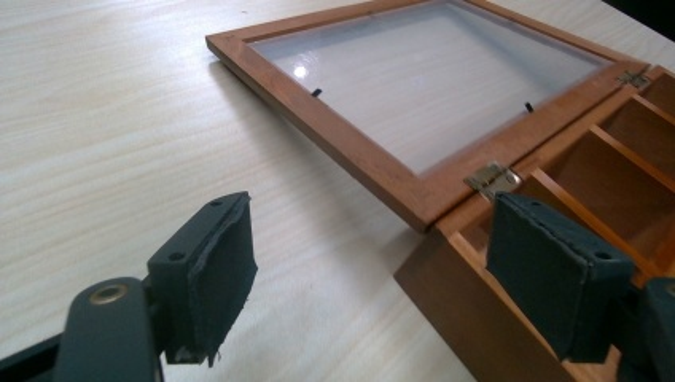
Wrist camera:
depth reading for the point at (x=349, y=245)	18.0cm.
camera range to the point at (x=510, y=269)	8.8cm.
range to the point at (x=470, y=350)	14.8cm.
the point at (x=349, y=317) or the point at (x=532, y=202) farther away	The point at (x=349, y=317).
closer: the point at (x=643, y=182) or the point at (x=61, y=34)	The point at (x=643, y=182).
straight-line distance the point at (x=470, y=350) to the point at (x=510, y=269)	7.9cm.
